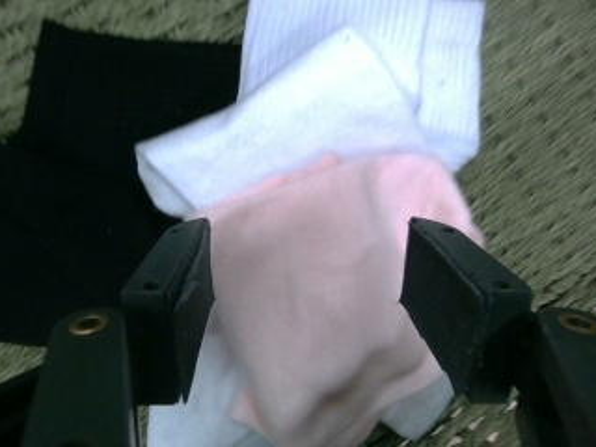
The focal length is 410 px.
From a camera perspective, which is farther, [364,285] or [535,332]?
[364,285]

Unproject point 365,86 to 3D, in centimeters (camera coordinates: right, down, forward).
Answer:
(2.3, -4.6, 13.8)

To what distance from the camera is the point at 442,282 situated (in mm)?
85

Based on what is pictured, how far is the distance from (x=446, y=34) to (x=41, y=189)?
0.17 metres

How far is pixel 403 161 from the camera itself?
0.468ft

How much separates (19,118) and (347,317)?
5.55 inches

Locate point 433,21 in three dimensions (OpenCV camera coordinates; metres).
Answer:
(0.056, -0.084, 0.171)

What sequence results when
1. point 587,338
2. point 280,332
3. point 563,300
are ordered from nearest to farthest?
point 587,338, point 280,332, point 563,300

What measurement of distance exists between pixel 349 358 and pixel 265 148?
0.07 m

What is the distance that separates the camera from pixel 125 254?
13.3cm

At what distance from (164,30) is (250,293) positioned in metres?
0.11

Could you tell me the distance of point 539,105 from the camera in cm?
19.2

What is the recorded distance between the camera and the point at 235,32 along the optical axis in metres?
0.16

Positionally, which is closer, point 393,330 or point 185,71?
point 393,330

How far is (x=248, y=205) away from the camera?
0.13 metres

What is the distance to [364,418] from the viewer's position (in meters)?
0.13

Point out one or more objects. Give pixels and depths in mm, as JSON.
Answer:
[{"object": "pink sock", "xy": [332, 317], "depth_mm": 127}]

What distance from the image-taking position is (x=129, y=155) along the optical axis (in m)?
0.14
